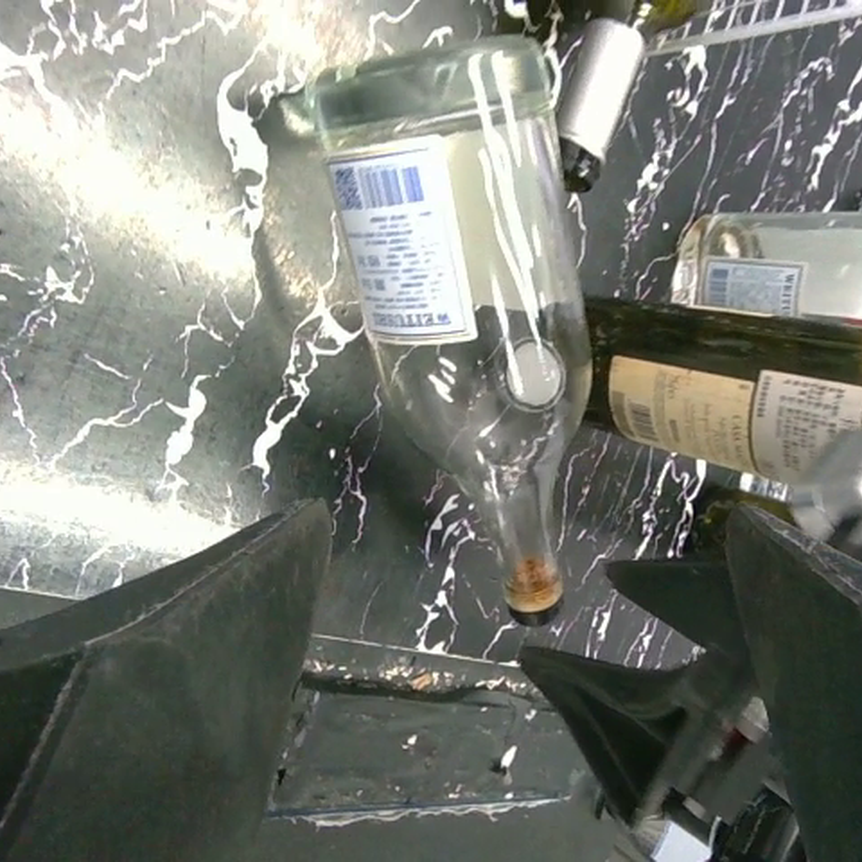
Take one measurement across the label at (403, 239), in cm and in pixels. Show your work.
Physical size ≈ 5.8 cm
Edge pixels: (383, 147), (425, 342)
Size in pixels = √((425 − 383)² + (342 − 147)²) = 199 px
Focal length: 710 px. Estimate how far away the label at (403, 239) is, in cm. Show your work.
Distance = focal length × physical size / size in pixels = 710 × 5.8 / 199 = 20.7 cm
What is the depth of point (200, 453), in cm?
27.0
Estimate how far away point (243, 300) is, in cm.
26.8
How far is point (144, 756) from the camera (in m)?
0.080
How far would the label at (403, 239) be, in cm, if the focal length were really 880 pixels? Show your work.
Distance = focal length × physical size / size in pixels = 880 × 5.8 / 199 = 25.6 cm
